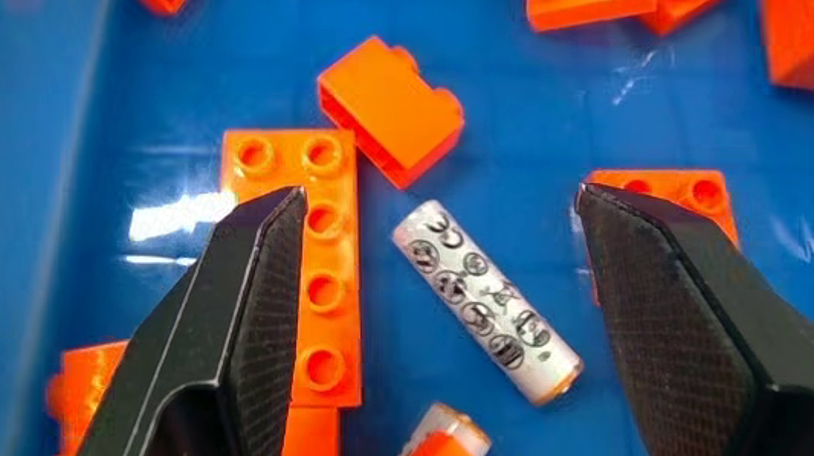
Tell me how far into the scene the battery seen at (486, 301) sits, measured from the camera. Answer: 12.9 centimeters
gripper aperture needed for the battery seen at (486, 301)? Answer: 1.4 centimeters
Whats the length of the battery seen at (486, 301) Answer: 4.9 centimeters
